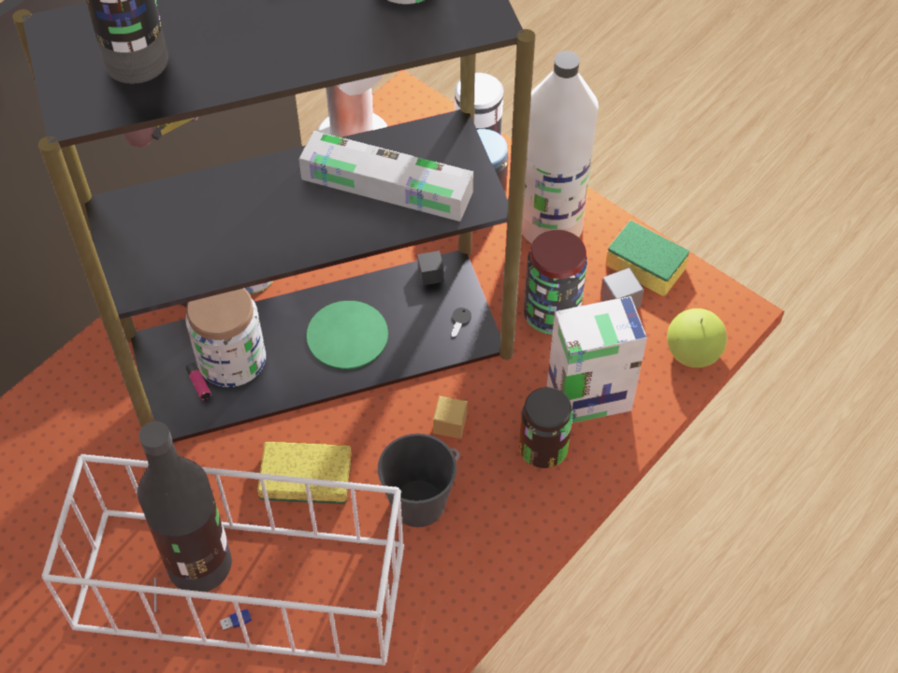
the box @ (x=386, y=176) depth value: 5.0 feet.
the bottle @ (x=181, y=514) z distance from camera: 4.7 feet.
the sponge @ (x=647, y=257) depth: 6.0 feet.
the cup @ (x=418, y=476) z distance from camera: 5.5 feet.
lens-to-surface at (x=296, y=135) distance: 8.0 feet.
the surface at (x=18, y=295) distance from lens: 6.9 feet.
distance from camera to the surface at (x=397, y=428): 5.7 feet.
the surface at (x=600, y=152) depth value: 10.1 feet.
